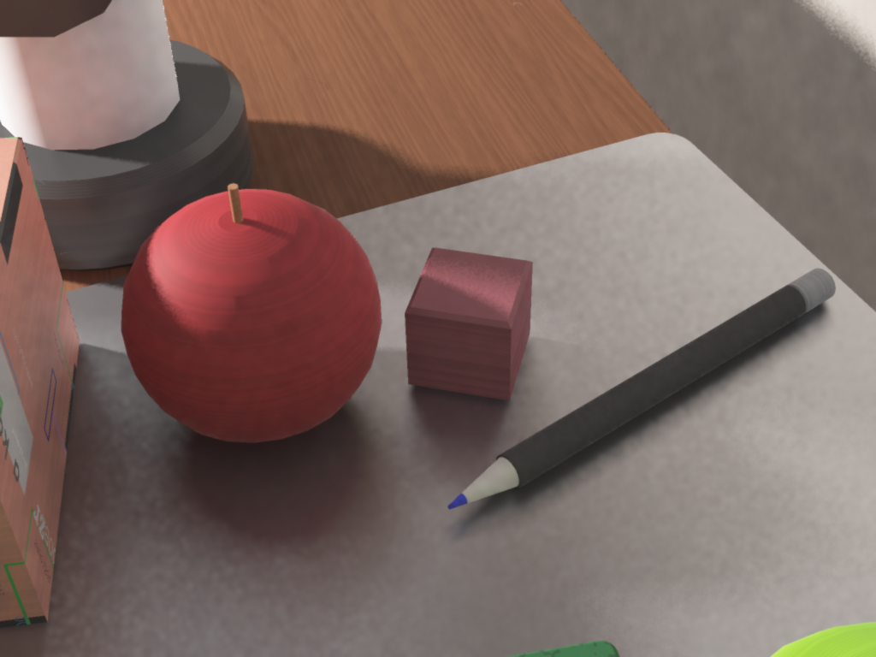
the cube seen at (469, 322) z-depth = 332 mm.
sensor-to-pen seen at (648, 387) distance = 339 mm.
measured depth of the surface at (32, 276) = 320 mm.
